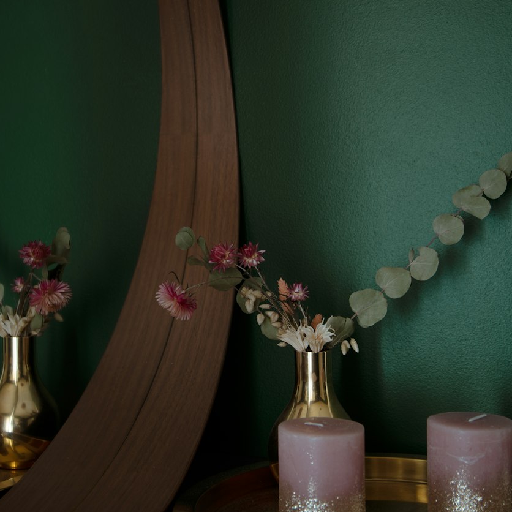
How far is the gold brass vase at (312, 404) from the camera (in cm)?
77.3
